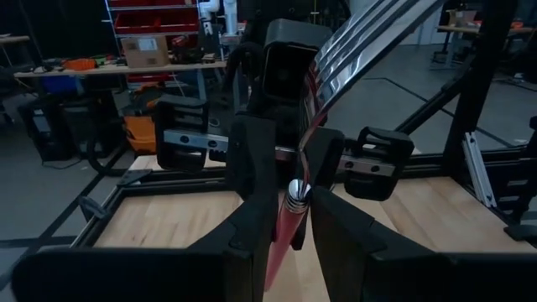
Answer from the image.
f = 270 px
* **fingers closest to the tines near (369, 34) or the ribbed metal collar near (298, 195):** The ribbed metal collar
